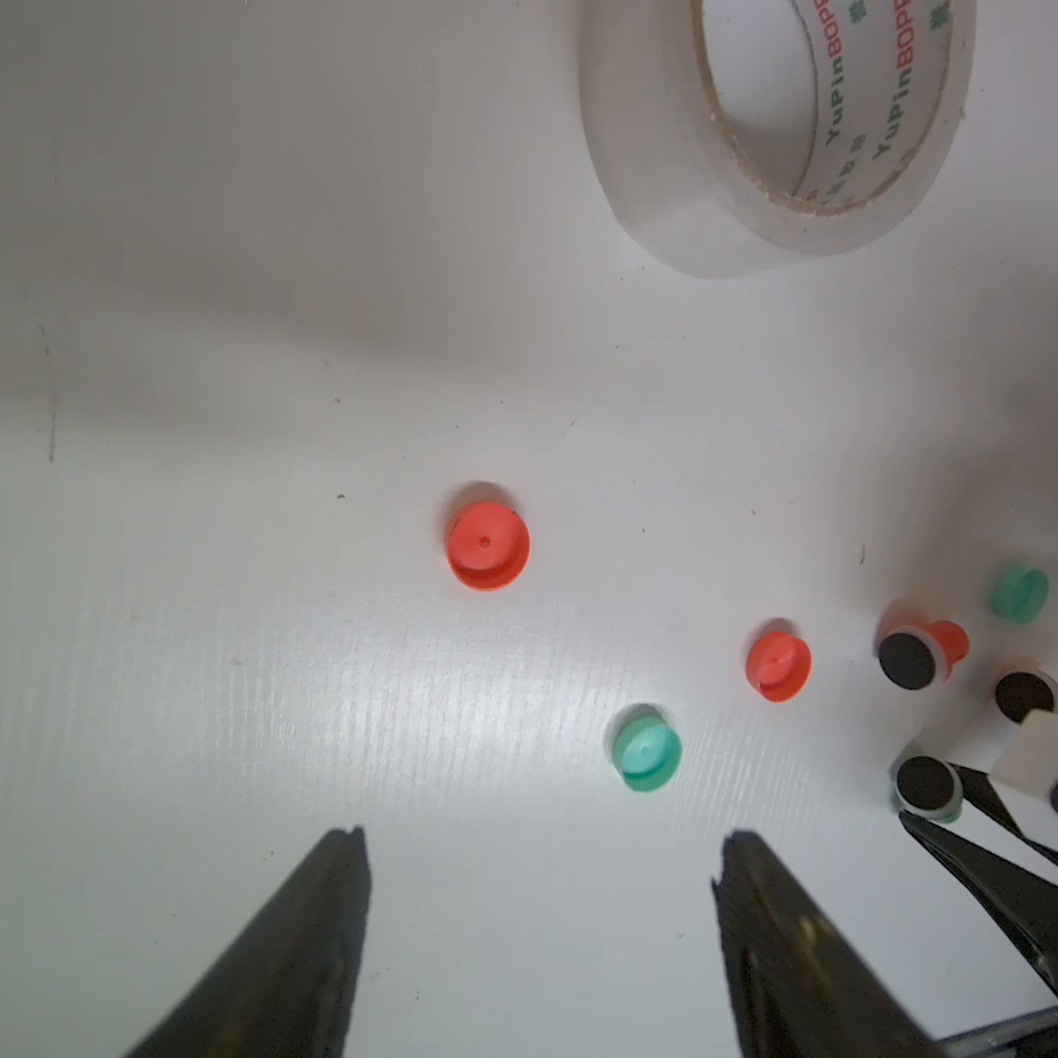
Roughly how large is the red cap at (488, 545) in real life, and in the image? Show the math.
Real size ≈ 2.6 cm
Edge pixels: (488, 502), (488, 590)
Size in the image = 590 − 502 = 88 px
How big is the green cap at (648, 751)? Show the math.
Real size ≈ 2.6 cm
Edge pixels: (618, 769), (677, 735)
Size in the image = √((677 − 618)² + (769 − 735)²) = 68 px
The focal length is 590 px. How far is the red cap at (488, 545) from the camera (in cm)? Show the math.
Distance from the camera = focal length × real size ÷ size in the image = 590 × 2.6 ÷ 88 = 17.4 cm
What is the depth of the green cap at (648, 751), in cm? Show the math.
Distance from the camera = focal length × real size ÷ size in the image = 590 × 2.6 ÷ 68 = 22.6 cm
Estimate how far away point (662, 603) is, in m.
0.22
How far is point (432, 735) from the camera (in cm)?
19.8
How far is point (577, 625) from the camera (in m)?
0.21
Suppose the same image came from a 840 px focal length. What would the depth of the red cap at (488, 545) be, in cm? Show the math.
Distance from the camera = focal length × real size ÷ size in the image = 840 × 2.6 ÷ 88 = 24.8 cm
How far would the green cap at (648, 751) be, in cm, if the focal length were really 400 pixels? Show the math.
Distance from the camera = focal length × real size ÷ size in the image = 400 × 2.6 ÷ 68 = 15.3 cm
